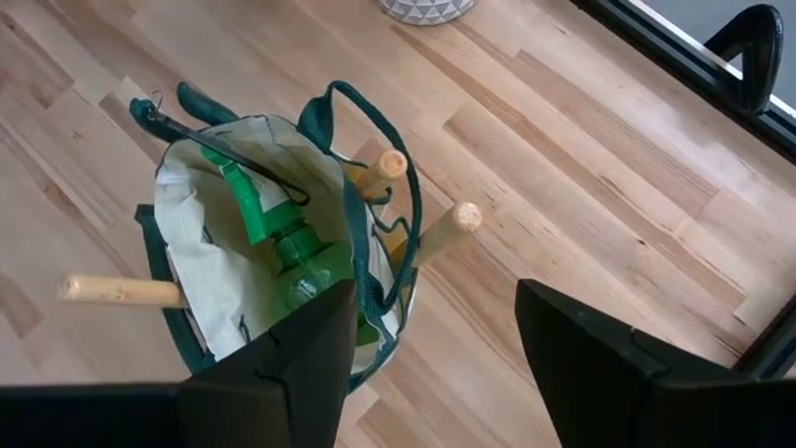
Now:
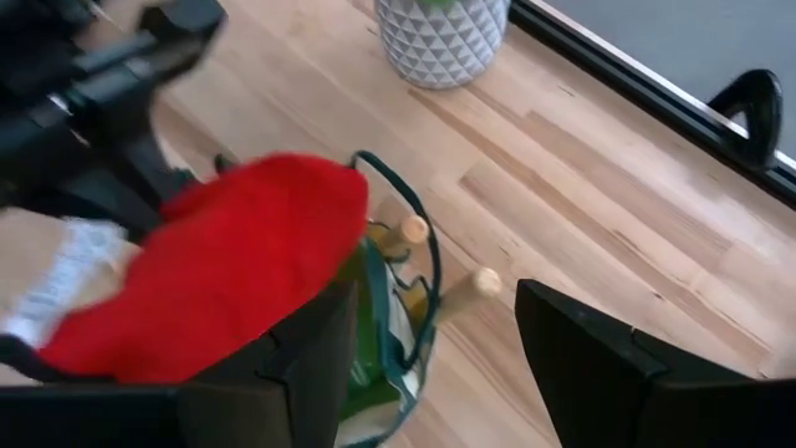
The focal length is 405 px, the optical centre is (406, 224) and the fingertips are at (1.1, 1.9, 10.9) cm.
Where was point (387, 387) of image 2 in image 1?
[366, 327]
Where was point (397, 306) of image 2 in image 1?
[377, 249]
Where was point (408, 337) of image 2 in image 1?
[388, 280]
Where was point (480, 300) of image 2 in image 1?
[460, 236]
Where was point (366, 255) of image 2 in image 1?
[343, 194]
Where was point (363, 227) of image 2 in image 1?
[340, 163]
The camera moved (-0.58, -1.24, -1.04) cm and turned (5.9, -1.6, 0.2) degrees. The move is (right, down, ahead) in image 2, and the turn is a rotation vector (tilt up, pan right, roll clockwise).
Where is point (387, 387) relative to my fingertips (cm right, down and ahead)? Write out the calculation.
Same point in image 1: (366, 327)
Lens distortion: small, but the parallax is too slight for a reliable depth
Estimated depth ≈ 24.3 cm
Right of the camera = (x − centre x) × depth / focal length = (387 − 406) × 24.3 / 405 = -1.1 cm
Down from the camera = (y − centre y) × depth / focal length = (387 − 224) × 24.3 / 405 = 9.8 cm
Offset = (right, down, depth) − fingertips = (-1.1, 9.8, 24.3) − (1.1, 1.9, 10.9) = (-2.2, 7.9, 13.4) cm
Between the fingers? no
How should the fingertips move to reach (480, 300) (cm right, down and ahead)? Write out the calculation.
Same point in image 1: (460, 236)
Lens distortion: small
With the camera's turn undone = (460, 236) rotated by (-5.9, 1.6, -0.2) degrees = (472, 278)
Shift in y = 278 − 300 = -22 px
Pixels from centre = 278 − 224 = 54 px
Depth = (focal length × move down − pixels from centre × move ahead) / shift = (405 × (-1.24) − 54 × (-1.04)) / (-22) = (-502.2 − (-56.16)) / (-22) = -446.04 / (-22) = 20.3 cm
Right of the camera = (x − centre x) × depth / focal length = (480 − 406) × 20.3 / 405 = 3.7 cm
Down from the camera = (y − centre y) × depth / focal length = (300 − 224) × 20.3 / 405 = 3.8 cm
Offset = (right, down, depth) − fingertips = (3.7, 3.8, 20.3) − (1.1, 1.9, 10.9) = (2.6, 1.9, 9.4) cm
Between the fingers? no
